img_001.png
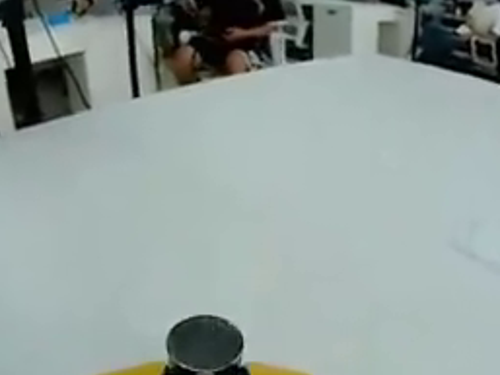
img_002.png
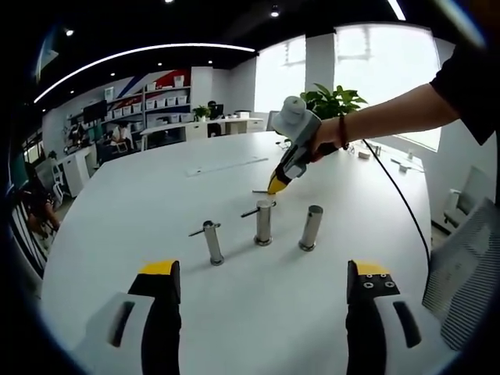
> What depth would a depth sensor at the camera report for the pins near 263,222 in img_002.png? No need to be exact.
Approx. 8 in
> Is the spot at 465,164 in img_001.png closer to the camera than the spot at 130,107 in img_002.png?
Yes
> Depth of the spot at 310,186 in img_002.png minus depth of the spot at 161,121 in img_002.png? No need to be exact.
Approx. -142 in
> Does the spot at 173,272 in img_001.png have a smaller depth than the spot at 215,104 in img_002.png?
Yes
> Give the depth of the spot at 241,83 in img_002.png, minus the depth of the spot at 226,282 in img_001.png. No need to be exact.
163 in
